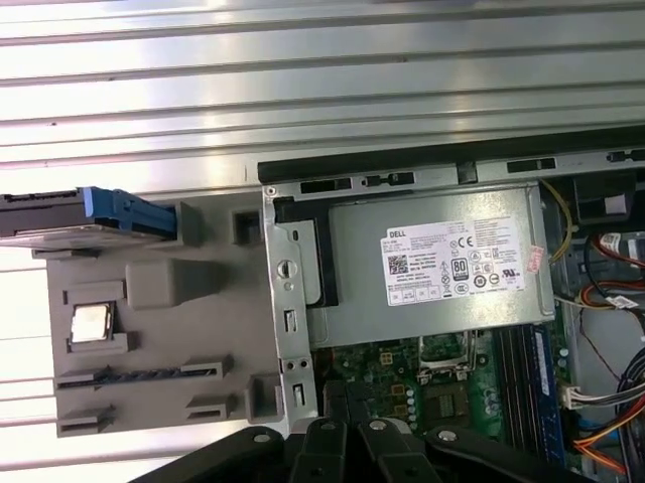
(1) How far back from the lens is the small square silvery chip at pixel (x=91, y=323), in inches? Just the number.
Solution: 14.0
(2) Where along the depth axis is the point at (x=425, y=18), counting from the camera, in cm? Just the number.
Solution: 39.2
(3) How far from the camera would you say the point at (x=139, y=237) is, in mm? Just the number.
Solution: 299
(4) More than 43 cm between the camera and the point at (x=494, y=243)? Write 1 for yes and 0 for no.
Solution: 0
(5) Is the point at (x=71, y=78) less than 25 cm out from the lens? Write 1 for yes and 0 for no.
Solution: 0
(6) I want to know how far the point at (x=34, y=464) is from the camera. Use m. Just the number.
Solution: 0.365
